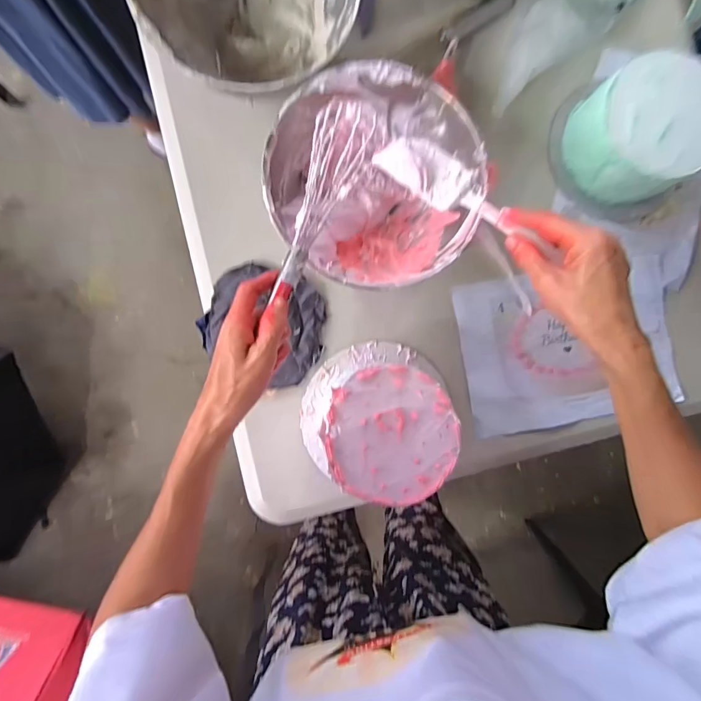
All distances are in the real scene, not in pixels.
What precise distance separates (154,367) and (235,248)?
2.786 feet

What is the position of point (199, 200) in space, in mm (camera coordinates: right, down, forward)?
(-191, -190, 477)

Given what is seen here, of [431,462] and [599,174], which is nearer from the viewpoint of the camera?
[431,462]

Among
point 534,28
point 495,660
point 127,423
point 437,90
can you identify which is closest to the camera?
point 495,660

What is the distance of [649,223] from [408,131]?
364 mm

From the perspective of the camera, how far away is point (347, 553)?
0.641 m

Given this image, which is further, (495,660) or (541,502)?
(541,502)

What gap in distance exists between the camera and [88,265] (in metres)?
1.143

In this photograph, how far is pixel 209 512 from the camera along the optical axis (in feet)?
3.983

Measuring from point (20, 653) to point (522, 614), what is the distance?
1324 mm

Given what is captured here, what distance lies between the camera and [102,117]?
0.832 meters

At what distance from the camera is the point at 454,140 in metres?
0.431

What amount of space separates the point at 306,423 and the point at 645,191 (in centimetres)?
51.6

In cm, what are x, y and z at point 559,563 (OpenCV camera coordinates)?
(62.7, 63.9, 115.6)

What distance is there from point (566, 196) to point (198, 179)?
0.487m

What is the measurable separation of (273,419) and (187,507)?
0.629ft

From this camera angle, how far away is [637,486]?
31.8 cm

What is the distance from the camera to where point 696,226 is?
1.703 feet

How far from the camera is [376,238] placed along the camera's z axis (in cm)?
48.4

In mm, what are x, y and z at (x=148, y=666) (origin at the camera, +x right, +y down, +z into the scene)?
(-121, 190, 237)

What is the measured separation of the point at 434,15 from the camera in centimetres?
49.9

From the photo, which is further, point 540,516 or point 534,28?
point 540,516

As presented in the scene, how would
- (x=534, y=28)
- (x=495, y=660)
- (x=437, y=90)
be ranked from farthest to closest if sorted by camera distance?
(x=534, y=28) > (x=437, y=90) > (x=495, y=660)
